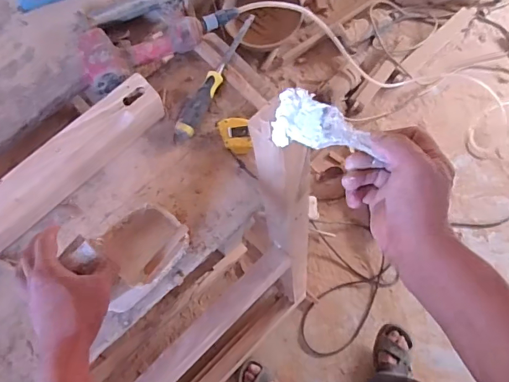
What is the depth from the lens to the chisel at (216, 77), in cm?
74.4
